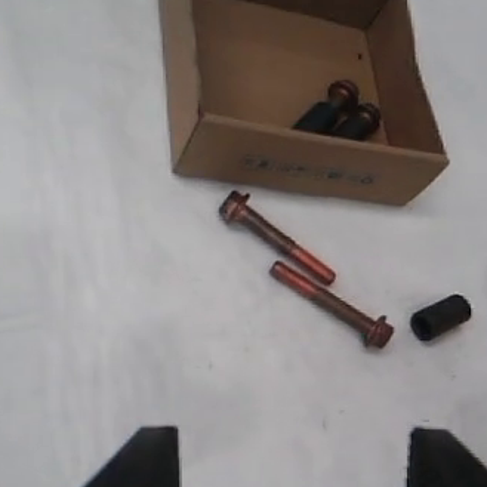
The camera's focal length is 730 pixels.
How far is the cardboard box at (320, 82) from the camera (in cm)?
43.6
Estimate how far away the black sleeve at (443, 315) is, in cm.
41.9
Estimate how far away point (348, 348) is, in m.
0.395
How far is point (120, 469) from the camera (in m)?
0.098
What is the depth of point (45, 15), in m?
0.407
